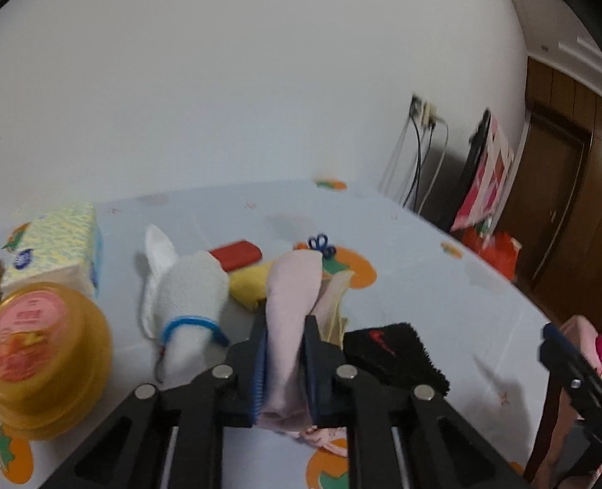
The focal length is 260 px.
Less than 20cm between the lens and point (261, 190)?
no

Which sits further from the lens, point (205, 340) or point (376, 325)? Use a full sentence.
Of point (376, 325) and point (205, 340), the more distant from the viewpoint is point (376, 325).

how far apart point (490, 252) and point (376, 135)
Tell me briefly.
Straight-line distance, point (490, 252) to point (376, 135): 59.2cm.

Estimate the distance that separates point (84, 392) and point (362, 154). Use a full sentence.
Point (84, 392) and point (362, 154) are 71.5cm apart.

Point (376, 135): less than 30cm from camera?
no

